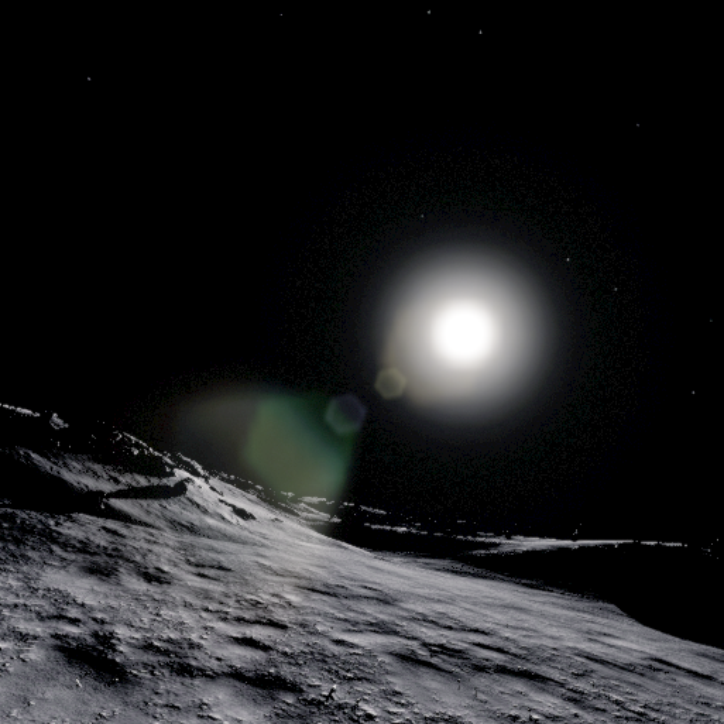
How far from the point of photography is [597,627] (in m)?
10.7

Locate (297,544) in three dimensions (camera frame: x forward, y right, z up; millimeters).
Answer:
(17972, -2648, -7614)

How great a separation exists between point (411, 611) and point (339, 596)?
1588mm

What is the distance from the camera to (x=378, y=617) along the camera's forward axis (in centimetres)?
818

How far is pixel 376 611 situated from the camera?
28.2 feet

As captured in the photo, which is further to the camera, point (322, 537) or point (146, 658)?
point (322, 537)

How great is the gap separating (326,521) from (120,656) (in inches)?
1088

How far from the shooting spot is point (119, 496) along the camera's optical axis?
1571 centimetres

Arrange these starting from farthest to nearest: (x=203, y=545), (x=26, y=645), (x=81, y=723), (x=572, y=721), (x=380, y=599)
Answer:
(x=203, y=545)
(x=380, y=599)
(x=572, y=721)
(x=26, y=645)
(x=81, y=723)

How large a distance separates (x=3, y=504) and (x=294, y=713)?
36.5 ft

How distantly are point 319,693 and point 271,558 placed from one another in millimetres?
9020

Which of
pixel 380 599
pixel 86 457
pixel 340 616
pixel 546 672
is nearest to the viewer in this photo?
pixel 546 672

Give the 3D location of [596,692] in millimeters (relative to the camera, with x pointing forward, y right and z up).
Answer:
(6109, 3411, -4851)

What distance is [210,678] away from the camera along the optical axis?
4.52 metres

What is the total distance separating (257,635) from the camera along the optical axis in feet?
19.8

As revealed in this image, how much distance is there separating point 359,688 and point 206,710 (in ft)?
5.98

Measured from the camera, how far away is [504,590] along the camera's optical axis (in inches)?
572

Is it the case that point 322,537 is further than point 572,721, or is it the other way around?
point 322,537

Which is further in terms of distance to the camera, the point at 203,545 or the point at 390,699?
the point at 203,545

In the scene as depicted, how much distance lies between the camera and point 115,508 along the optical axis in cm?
1436

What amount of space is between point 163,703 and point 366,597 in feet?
21.6

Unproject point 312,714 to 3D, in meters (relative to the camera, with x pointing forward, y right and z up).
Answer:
(4.13, -0.48, -3.47)

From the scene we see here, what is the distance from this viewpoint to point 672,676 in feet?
24.7
